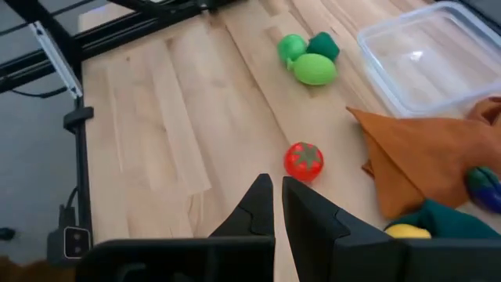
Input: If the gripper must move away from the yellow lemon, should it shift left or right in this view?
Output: left
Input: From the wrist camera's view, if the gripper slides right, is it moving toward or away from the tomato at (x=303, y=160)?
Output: toward
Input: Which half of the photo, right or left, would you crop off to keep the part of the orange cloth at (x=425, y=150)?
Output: left
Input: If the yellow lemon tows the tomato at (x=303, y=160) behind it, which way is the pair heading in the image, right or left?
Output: right
